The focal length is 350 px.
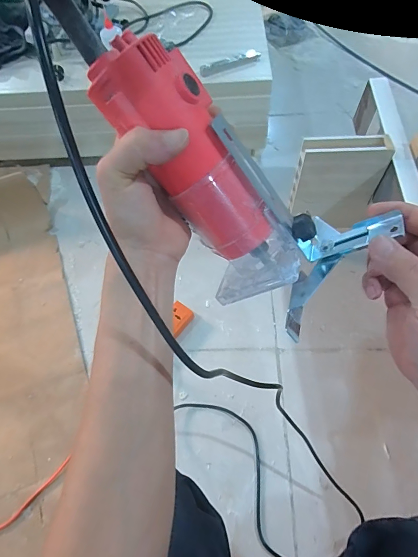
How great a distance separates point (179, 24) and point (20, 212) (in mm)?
694

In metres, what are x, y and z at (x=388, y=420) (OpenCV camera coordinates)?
(0.363, 0.288, 0.706)

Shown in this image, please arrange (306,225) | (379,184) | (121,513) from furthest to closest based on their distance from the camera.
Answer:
1. (379,184)
2. (306,225)
3. (121,513)

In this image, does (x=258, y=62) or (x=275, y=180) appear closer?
(x=258, y=62)

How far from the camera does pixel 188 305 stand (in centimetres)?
86.0

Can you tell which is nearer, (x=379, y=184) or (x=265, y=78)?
(x=379, y=184)

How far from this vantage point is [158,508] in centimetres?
26.2

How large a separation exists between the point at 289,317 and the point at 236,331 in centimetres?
54.3

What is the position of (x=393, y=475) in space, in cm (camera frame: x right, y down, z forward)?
(34.6, 37.1, 65.6)

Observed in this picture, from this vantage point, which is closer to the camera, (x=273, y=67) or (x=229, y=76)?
(x=229, y=76)

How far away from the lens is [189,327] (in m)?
0.826

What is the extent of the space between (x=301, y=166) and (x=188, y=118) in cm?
51.7

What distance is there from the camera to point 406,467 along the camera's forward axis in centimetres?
66.7

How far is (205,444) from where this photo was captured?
0.696m

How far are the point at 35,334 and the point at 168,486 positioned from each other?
2.262 ft

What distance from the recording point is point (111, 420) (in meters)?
0.257

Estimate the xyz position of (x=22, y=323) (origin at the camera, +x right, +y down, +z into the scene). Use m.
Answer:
(-0.462, 0.112, 0.863)

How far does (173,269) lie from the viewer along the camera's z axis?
300mm

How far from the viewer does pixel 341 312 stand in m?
0.793

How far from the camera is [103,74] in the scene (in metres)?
0.228

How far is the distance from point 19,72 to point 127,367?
1033 millimetres

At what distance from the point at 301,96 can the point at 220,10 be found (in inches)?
16.35

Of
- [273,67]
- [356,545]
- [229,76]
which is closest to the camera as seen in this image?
[356,545]
